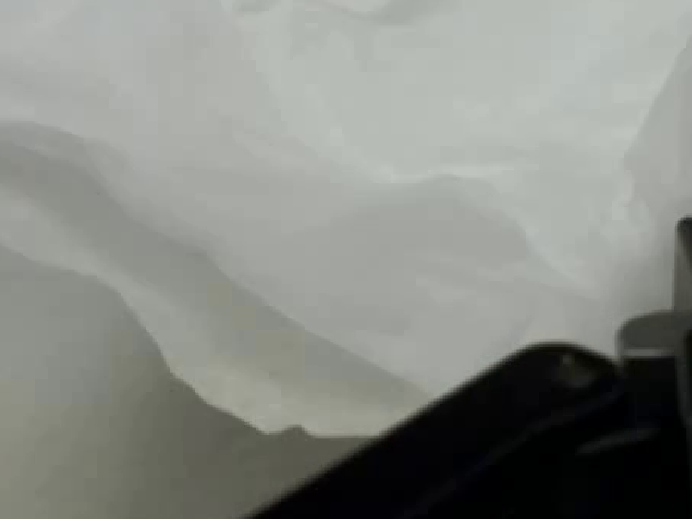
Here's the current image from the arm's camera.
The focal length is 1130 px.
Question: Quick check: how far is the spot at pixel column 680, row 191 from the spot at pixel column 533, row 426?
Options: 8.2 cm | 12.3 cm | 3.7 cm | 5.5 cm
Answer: 8.2 cm

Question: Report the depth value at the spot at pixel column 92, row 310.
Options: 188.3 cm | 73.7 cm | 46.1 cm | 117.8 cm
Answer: 46.1 cm

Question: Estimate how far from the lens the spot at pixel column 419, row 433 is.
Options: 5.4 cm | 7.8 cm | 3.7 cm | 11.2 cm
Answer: 11.2 cm

